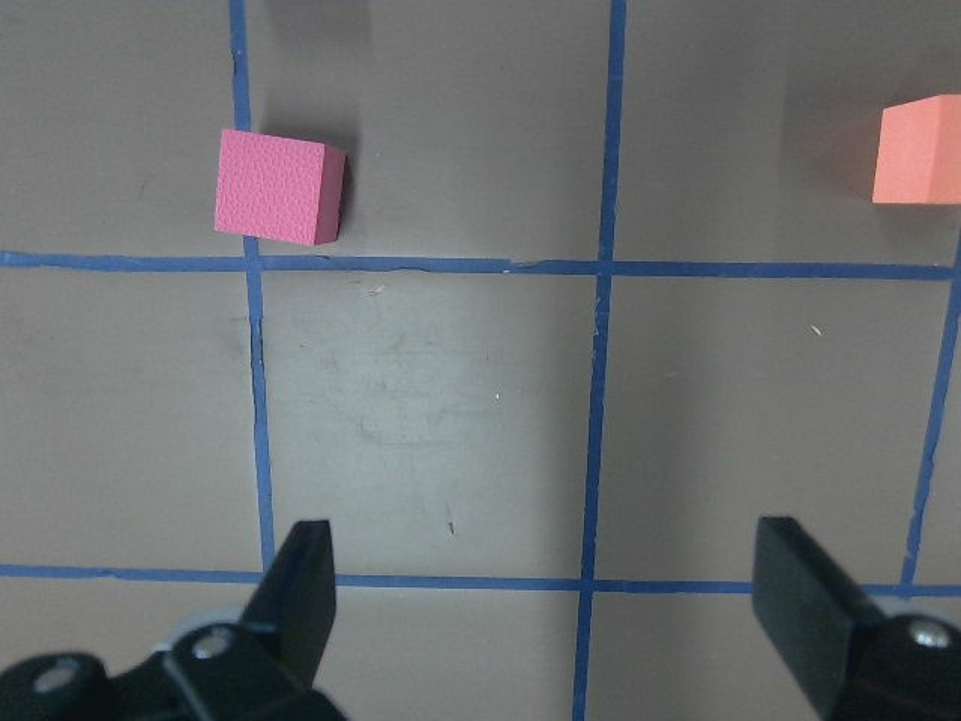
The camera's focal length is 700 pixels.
Can you tell me the distance from the gripper's fingers to the pinkish-red block at (278, 184)? Report lengths in centimeters.
=> 32.0 centimetres
To point directly at the orange block at (919, 150), which way does the arm need to shift in the wrist camera view, upward or downward?
=> up
Along the direction of approach, how far does the orange block at (919, 150) lie ahead of the tips? Report lengths in centimeters.
=> 29.3 centimetres
Relative to my gripper, is the orange block at (919, 150) on the left or the right?
=> right
